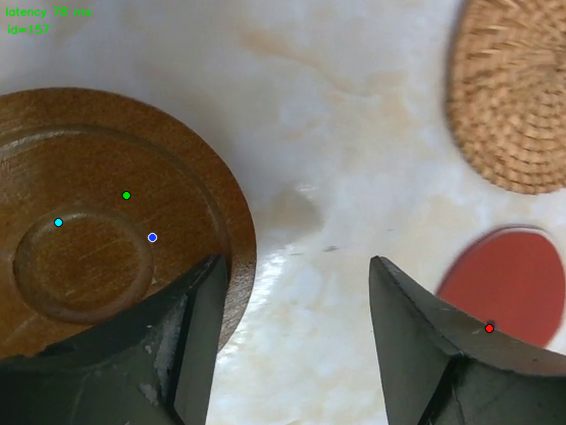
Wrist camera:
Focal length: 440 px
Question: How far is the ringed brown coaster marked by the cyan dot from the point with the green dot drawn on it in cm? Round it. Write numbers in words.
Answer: Two centimetres

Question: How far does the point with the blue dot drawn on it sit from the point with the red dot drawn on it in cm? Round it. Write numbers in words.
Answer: Ten centimetres

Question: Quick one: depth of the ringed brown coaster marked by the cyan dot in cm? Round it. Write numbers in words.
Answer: Thirteen centimetres

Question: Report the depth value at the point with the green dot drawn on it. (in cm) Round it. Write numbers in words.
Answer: Fourteen centimetres

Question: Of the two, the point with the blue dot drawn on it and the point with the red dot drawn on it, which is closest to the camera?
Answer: The point with the red dot drawn on it

